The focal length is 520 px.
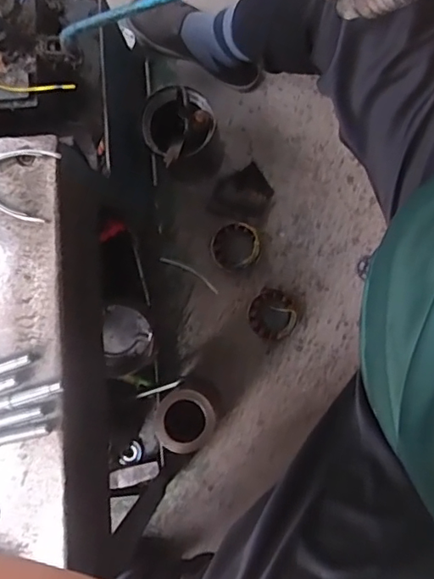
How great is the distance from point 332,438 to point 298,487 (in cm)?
7.5

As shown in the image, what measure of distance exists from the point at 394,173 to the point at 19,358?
0.43 metres

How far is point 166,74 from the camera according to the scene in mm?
970

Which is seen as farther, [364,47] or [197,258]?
[197,258]

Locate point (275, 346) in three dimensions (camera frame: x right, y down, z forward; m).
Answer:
(0.104, 0.096, 0.927)

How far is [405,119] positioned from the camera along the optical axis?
20.16 inches

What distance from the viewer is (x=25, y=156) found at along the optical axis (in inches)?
20.28

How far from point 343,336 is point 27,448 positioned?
1.849 ft

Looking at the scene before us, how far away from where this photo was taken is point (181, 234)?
942 millimetres

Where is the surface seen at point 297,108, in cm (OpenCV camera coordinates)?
(15.2, -33.9, 93.7)

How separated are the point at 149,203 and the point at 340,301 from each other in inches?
15.05

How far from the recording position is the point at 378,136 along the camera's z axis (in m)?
0.55

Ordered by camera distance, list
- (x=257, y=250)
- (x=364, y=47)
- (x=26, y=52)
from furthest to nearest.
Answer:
1. (x=257, y=250)
2. (x=26, y=52)
3. (x=364, y=47)

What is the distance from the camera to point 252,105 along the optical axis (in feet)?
3.08

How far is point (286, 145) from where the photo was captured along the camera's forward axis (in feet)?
3.08

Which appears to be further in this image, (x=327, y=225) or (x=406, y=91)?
(x=327, y=225)

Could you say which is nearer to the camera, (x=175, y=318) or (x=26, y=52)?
(x=26, y=52)

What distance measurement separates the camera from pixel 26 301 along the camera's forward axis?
0.51 meters

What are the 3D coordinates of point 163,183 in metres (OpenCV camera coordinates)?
(-0.096, -0.193, 0.938)

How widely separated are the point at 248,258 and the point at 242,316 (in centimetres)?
10.9

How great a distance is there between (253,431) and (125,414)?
0.21 metres

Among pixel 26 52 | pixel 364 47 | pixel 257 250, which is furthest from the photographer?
pixel 257 250

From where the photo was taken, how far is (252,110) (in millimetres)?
940
